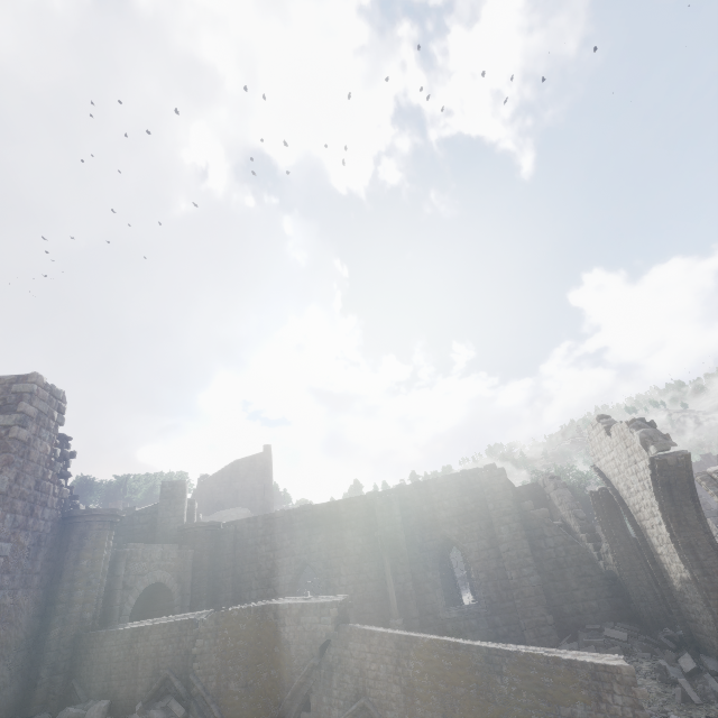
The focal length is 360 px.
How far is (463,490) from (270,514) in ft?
35.7

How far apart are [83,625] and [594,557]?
75.7 feet

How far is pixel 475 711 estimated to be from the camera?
7469 mm

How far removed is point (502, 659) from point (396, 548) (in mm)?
10530

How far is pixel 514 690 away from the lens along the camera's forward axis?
7.40 m

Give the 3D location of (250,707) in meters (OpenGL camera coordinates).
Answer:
(-2.73, -8.79, -9.06)

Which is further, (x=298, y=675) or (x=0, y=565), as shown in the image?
(x=0, y=565)

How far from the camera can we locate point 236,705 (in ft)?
30.2

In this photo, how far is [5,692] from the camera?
34.7 ft

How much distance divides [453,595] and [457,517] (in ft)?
34.6

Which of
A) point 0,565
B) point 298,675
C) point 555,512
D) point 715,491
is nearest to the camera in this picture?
point 715,491

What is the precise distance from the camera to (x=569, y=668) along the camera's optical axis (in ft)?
23.9

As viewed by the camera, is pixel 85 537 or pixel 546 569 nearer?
pixel 85 537

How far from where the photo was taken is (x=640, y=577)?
1423 centimetres

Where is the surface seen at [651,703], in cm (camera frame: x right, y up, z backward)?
(733, -866, -901)

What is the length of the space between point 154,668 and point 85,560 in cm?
504

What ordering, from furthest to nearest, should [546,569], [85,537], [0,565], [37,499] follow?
[546,569] > [85,537] > [37,499] > [0,565]

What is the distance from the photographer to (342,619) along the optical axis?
9.51 meters

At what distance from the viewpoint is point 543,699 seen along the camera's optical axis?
7207 mm

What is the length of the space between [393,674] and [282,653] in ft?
9.64

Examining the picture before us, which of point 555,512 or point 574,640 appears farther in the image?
point 555,512

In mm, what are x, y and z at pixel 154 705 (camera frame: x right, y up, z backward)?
(-5690, -9618, -9977)

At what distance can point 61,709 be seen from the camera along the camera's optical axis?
11.3 metres
